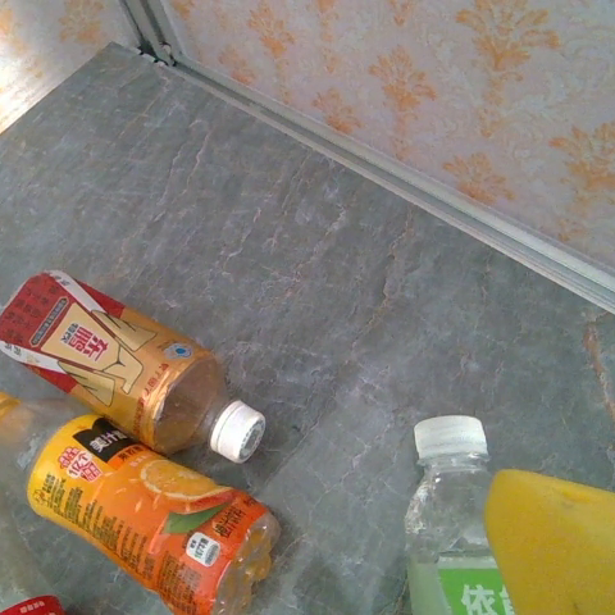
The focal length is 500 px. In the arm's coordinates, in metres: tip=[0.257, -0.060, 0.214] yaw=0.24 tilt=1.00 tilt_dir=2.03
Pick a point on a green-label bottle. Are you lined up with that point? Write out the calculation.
Green-label bottle: pixel (450, 525)
Spot straight below the gripper: (362, 548)
Error right in the image: about 0.043 m
Error up in the image: about 0.006 m
Image right, in the arm's axes = (cos(yaw), sin(yaw)) = (cos(0.24), sin(0.24)) = (0.971, 0.238)
Image up, in the arm's axes = (-sin(yaw), cos(yaw)) = (-0.238, 0.971)
Move = error right * image right + error up * image up = 0.043 * (0.971, 0.238) + 0.006 * (-0.238, 0.971) = (0.040, 0.016) m
New position = tip + move = (0.257, -0.060) + (0.040, 0.016) = (0.297, -0.044) m
Distance to move = sqrt(0.040^2 + 0.016^2) = 0.043 m
Lined up (within 0.02 m)? 0.043 >= 0.02, so no
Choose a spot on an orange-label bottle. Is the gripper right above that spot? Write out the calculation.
Orange-label bottle: pixel (141, 519)
Spot straight below the gripper: (362, 548)
Error right in the image: about -0.095 m
Error up in the image: about 0.012 m
Image right, in the arm's axes = (cos(yaw), sin(yaw)) = (cos(0.24), sin(0.24)) = (0.971, 0.238)
Image up, in the arm's axes = (-sin(yaw), cos(yaw)) = (-0.238, 0.971)
Move = error right * image right + error up * image up = -0.095 * (0.971, 0.238) + 0.012 * (-0.238, 0.971) = (-0.095, -0.011) m
New position = tip + move = (0.257, -0.060) + (-0.095, -0.011) = (0.162, -0.071) m
Distance to move = sqrt((-0.095)^2 + (-0.011)^2) = 0.096 m
Lined up (within 0.02 m)? 0.096 >= 0.02, so no
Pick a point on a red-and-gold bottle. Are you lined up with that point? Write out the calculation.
Red-and-gold bottle: pixel (109, 365)
Spot straight below the gripper: (362, 548)
Error right in the image: about -0.121 m
Error up in the image: about 0.092 m
Image right, in the arm's axes = (cos(yaw), sin(yaw)) = (cos(0.24), sin(0.24)) = (0.971, 0.238)
Image up, in the arm's axes = (-sin(yaw), cos(yaw)) = (-0.238, 0.971)
Move = error right * image right + error up * image up = -0.121 * (0.971, 0.238) + 0.092 * (-0.238, 0.971) = (-0.139, 0.061) m
New position = tip + move = (0.257, -0.060) + (-0.139, 0.061) = (0.118, 0.001) m
Distance to move = sqrt((-0.139)^2 + 0.061^2) = 0.152 m
Lined up (within 0.02 m)? 0.152 >= 0.02, so no
